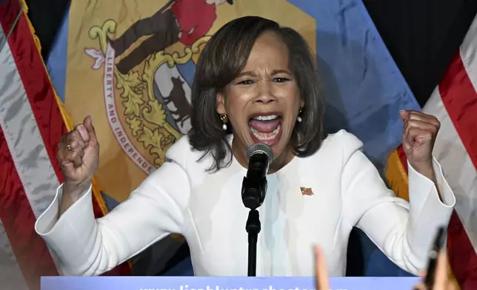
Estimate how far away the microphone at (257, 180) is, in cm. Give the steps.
Edges: (263, 143), (250, 209)
Physical size across the line of sight ≈ 11.4 cm
Size in pixels = √((263 - 250)² + (209 - 143)²) = 67 px
Focal length ≈ 6140 px
Depth = focal length · physical size / size in pixels = 6140 · 11.4 / 67 = 1044.7 cm
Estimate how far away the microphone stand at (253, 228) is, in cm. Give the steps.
Edges: (261, 175), (247, 275)
Physical size across the line of sight ≈ 17.2 cm
Size in pixels = √((261 - 247)² + (275 - 175)²) = 101 px
Depth = focal length · physical size / size in pixels = 6140 · 17.2 / 101 = 1045.6 cm
